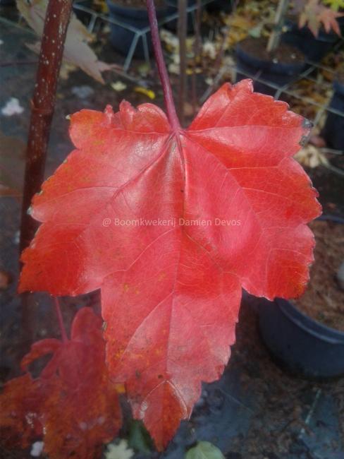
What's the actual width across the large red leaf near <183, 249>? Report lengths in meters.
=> About 0.098 m.
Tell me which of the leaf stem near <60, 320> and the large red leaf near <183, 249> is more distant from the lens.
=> The leaf stem.
